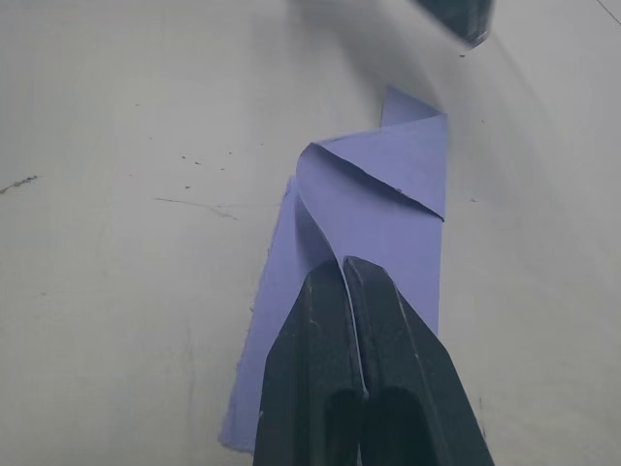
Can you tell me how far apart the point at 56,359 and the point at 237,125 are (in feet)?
0.309

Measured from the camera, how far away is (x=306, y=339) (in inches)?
2.58

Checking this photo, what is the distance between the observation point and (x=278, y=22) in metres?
0.188

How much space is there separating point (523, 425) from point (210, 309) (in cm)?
9.9

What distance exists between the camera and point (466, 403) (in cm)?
5.8

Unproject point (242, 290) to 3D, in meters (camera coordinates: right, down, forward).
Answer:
(-0.020, 0.017, 0.108)

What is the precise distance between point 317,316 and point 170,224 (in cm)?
6.7

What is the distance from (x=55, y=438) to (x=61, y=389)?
0.034ft

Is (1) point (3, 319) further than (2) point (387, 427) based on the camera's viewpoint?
Yes

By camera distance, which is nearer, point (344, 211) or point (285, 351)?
point (285, 351)

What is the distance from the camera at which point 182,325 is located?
0.102m

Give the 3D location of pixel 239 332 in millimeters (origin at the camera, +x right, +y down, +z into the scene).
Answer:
(-19, 28, 102)

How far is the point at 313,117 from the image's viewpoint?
0.151 metres

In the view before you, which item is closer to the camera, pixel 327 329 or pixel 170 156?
pixel 327 329

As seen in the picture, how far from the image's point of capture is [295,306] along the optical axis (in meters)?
0.077

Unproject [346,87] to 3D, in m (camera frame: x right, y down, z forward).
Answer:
(0.016, -0.064, 0.172)

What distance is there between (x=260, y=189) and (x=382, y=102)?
7.9 centimetres

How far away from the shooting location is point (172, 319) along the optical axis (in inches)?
4.04

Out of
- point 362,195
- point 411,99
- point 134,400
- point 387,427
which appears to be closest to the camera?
point 387,427

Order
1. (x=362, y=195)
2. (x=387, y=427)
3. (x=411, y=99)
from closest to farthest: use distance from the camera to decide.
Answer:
(x=387, y=427) → (x=362, y=195) → (x=411, y=99)

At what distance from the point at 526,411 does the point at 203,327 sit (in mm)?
100

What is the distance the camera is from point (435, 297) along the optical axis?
0.118 metres

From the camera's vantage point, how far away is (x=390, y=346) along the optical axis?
64mm
